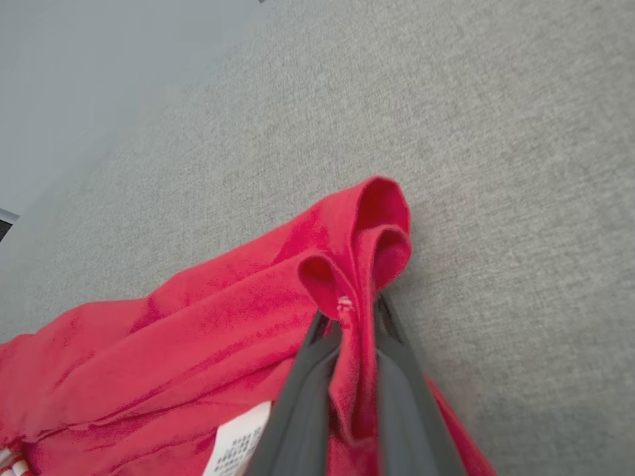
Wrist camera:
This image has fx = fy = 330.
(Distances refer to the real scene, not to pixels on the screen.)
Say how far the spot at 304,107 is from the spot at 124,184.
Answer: 16.8 cm.
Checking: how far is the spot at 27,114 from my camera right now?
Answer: 75.7 cm.
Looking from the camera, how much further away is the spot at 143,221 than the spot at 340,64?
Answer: 4.5 cm.
